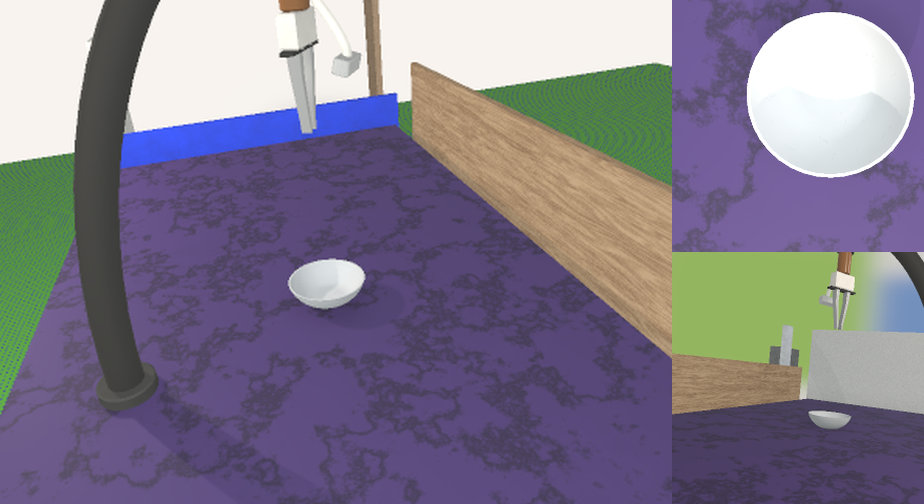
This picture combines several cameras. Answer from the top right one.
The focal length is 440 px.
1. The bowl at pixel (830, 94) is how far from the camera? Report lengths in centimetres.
40.5 cm.
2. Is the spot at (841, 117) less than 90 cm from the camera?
Yes.
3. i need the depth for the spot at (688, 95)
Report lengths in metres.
0.420 m.
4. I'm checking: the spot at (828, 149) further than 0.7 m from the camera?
No.
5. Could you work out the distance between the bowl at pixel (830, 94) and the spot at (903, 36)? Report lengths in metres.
0.083 m.
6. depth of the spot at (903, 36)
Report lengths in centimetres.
39.2 cm.
